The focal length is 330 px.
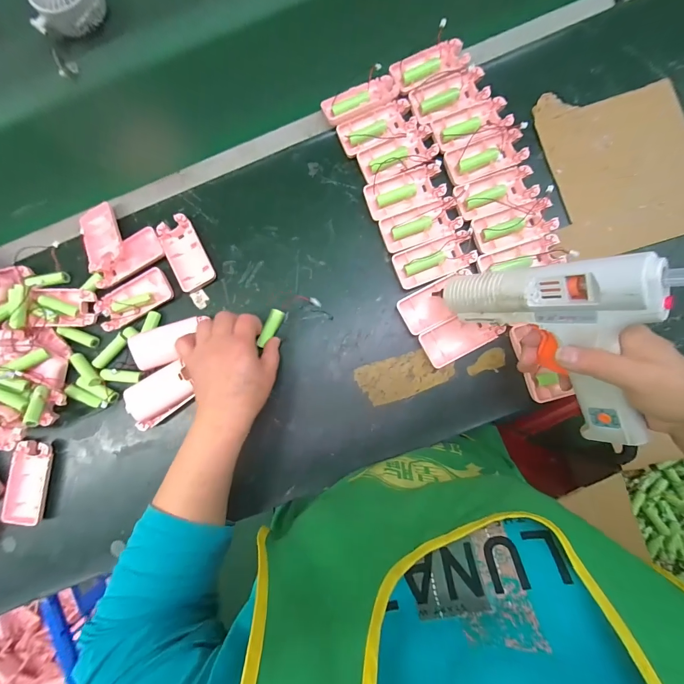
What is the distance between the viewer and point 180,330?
0.401 meters

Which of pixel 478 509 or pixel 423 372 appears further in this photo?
pixel 423 372

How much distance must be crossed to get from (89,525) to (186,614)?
0.744ft

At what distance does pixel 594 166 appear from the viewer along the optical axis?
0.412 m

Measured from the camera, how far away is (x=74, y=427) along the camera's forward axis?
0.416 m

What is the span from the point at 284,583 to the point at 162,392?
273 millimetres

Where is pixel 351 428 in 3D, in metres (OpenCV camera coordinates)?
(0.011, 0.103, 0.393)

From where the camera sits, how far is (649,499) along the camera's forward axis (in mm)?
561

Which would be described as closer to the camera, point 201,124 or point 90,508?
point 90,508

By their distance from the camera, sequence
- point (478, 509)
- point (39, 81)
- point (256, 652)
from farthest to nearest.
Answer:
point (39, 81) → point (478, 509) → point (256, 652)

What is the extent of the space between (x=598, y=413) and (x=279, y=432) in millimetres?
322

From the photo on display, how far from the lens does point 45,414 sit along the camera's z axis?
38.9cm

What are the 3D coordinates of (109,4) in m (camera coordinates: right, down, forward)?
(-0.332, -0.483, 0.473)

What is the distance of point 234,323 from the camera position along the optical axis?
359mm

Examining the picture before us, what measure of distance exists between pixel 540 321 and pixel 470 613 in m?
0.228

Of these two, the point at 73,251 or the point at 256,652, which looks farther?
the point at 73,251

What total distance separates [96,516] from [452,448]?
444 mm

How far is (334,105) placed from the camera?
0.420 m

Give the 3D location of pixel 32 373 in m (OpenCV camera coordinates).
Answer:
(-0.368, 0.037, 0.393)

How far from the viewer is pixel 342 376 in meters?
0.403

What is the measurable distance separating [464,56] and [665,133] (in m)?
0.254

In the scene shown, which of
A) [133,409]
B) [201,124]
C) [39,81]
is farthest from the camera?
[39,81]

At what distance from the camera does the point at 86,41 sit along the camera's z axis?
18.32 inches
